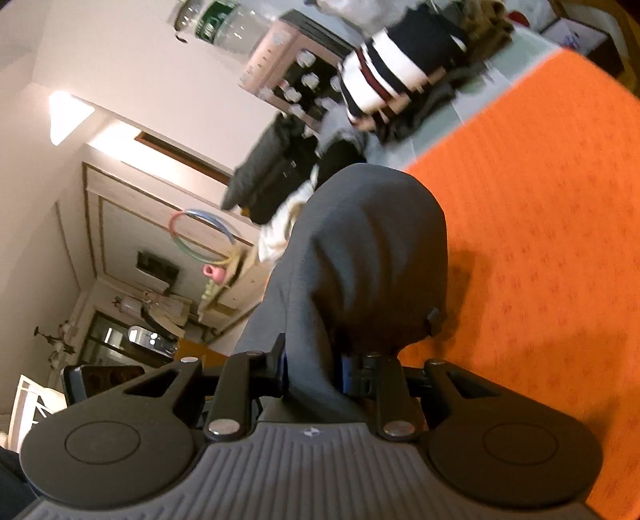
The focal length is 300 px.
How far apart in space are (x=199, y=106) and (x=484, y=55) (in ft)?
3.870

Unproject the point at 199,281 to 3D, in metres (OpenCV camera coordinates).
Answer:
(-1.786, 0.204, 4.418)

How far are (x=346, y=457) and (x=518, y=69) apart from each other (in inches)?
18.16

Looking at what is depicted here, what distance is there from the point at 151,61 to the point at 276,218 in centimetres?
98.9

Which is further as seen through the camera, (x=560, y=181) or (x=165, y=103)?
(x=165, y=103)

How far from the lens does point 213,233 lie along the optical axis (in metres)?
3.353

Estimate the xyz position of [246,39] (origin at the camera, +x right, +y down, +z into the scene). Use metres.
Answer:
(-0.212, -0.724, 0.721)

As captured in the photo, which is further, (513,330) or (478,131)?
(478,131)

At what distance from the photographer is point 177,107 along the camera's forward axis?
111.5 cm

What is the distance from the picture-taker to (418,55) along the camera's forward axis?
0.328m

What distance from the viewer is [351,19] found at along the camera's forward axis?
1.722 feet

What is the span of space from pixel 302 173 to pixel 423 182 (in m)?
0.317

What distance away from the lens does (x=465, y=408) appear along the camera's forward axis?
0.058 meters

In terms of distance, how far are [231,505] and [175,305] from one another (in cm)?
515.6

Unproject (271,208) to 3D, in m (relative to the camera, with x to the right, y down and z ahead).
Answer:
(-0.103, -0.147, 0.722)

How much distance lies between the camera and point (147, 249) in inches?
151.93

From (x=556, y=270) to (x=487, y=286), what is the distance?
0.068 metres

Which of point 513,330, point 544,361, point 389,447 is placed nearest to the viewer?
point 389,447

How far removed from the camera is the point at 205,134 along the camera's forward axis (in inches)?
49.03

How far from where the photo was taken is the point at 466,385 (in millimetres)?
72

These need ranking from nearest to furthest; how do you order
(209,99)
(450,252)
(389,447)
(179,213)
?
1. (389,447)
2. (450,252)
3. (209,99)
4. (179,213)

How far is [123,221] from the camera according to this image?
132.81 inches

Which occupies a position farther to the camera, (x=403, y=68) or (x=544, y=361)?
(x=403, y=68)
